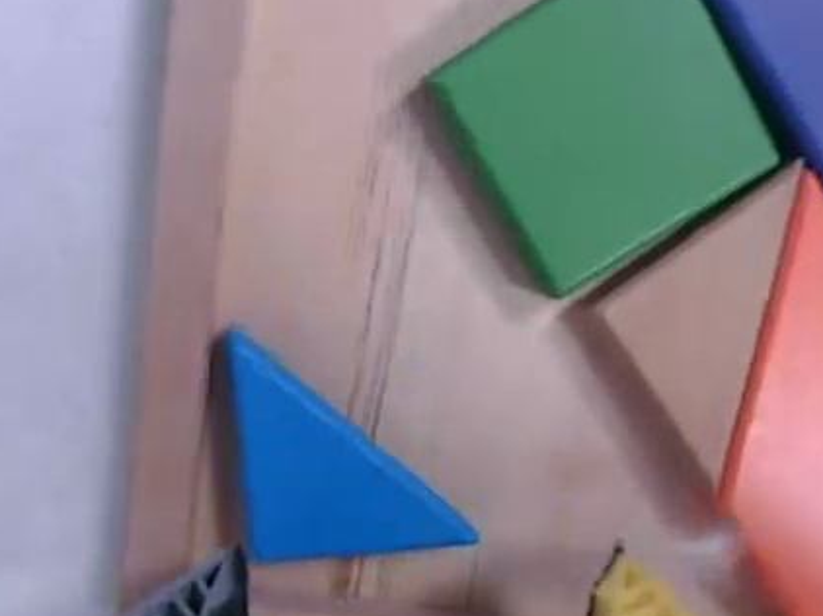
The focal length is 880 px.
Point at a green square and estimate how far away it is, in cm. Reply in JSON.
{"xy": [603, 121], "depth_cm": 11.6}
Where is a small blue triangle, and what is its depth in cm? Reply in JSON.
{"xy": [320, 472], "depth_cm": 12.5}
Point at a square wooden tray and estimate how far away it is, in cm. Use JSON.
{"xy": [264, 192], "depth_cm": 12.4}
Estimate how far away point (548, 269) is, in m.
0.119
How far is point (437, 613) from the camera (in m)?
0.137
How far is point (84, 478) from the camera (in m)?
0.134
